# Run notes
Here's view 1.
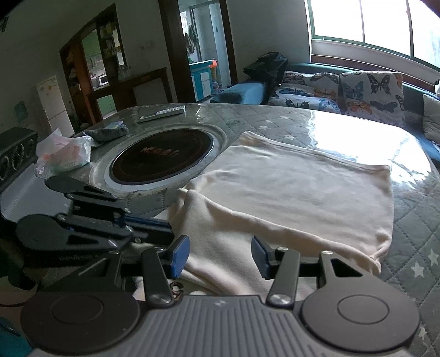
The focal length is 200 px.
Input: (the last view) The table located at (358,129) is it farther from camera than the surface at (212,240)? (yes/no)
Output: yes
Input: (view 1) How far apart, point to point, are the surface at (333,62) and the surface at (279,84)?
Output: 77.6 cm
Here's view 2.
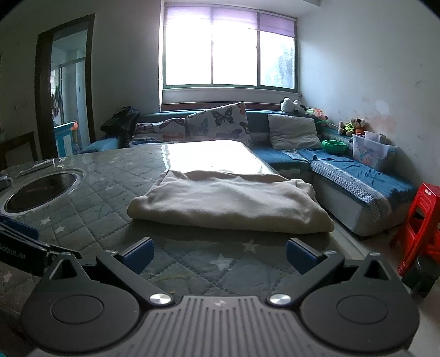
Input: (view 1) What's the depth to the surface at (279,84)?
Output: 153.9 cm
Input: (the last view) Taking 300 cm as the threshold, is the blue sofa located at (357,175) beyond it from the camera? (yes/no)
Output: no
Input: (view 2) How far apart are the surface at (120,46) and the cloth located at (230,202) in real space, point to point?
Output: 224.8 cm
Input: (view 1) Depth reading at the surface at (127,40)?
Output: 195.3 cm
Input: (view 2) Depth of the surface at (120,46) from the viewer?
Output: 154.4 cm
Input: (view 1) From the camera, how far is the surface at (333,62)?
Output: 155.2 cm
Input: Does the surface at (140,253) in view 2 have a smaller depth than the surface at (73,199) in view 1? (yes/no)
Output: yes
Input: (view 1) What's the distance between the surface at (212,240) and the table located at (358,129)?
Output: 44.0 cm
